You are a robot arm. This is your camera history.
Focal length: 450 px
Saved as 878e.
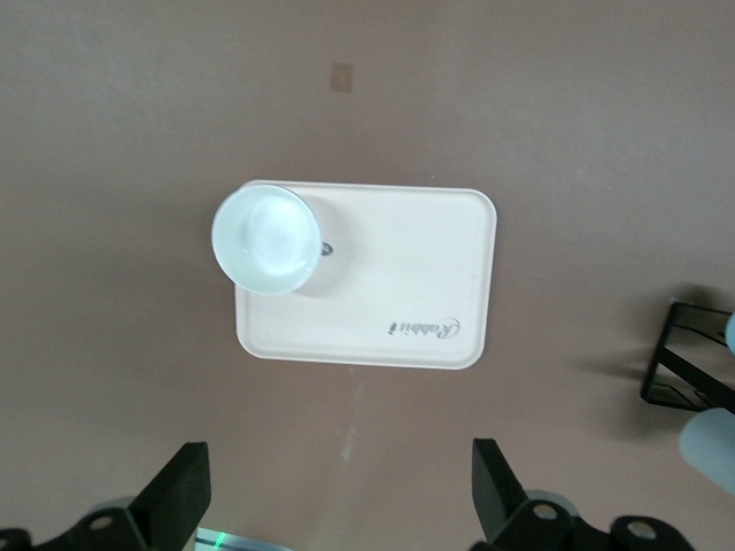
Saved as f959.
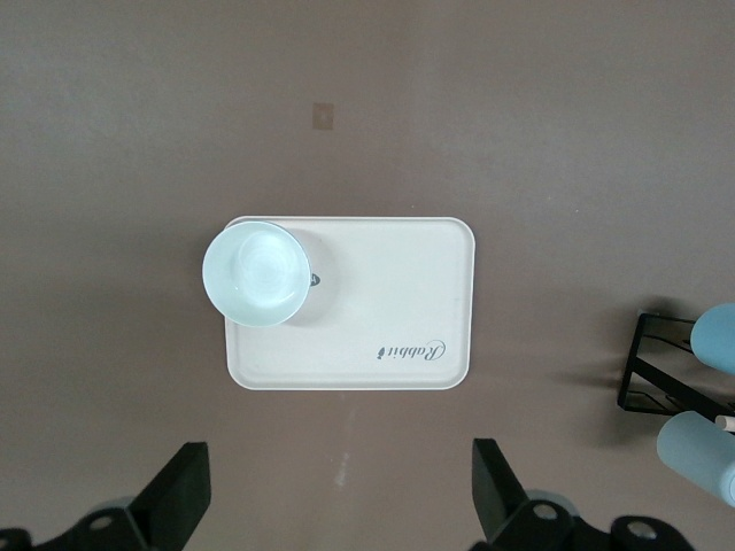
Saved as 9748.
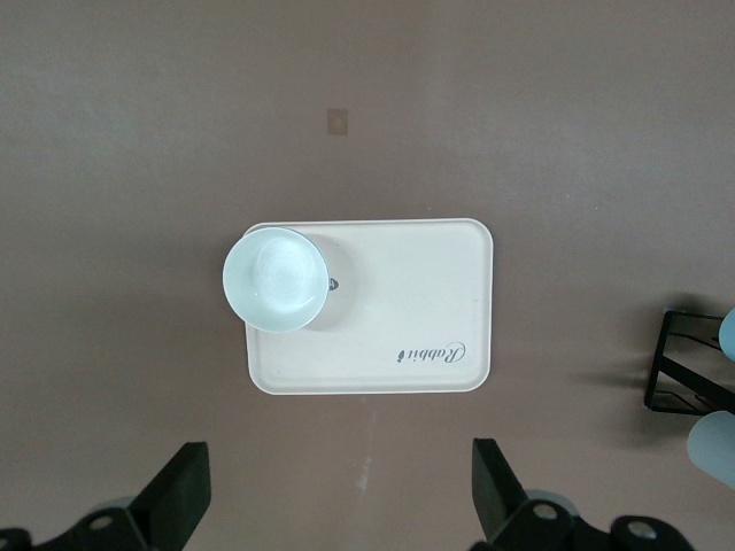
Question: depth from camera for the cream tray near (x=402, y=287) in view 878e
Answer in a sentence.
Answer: The estimated depth of the cream tray near (x=402, y=287) in view 878e from the camera is 0.542 meters.

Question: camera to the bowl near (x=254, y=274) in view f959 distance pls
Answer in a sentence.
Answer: Along the camera's viewing axis, the bowl near (x=254, y=274) in view f959 is 0.531 meters out.

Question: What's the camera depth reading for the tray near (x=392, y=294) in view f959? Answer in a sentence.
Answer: From where the picture was taken, the tray near (x=392, y=294) in view f959 is about 0.557 meters away.

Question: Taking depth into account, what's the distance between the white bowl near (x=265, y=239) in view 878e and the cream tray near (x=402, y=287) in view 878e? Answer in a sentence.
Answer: Measured in 3D, the distance from the white bowl near (x=265, y=239) in view 878e to the cream tray near (x=402, y=287) in view 878e is 0.172 meters.

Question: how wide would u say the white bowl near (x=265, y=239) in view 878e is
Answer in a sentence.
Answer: In reality, the white bowl near (x=265, y=239) in view 878e is 0.124 meters wide.

